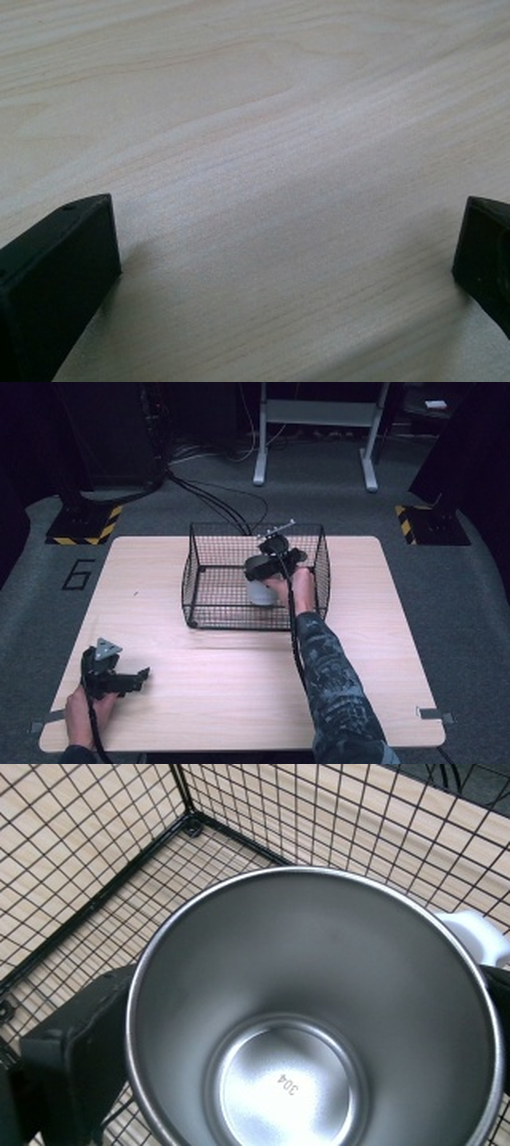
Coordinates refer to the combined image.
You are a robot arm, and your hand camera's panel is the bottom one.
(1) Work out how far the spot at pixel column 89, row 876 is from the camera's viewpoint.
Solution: Around 10.1 in.
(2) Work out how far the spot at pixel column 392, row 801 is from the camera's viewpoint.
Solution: Around 10.1 in.
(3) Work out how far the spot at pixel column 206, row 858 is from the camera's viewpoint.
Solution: Around 10.0 in.
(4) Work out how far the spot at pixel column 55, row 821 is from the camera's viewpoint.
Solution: Around 11.0 in.
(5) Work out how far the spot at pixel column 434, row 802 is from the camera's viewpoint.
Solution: Around 9.9 in.
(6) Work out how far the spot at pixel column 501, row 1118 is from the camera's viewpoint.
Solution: Around 6.6 in.
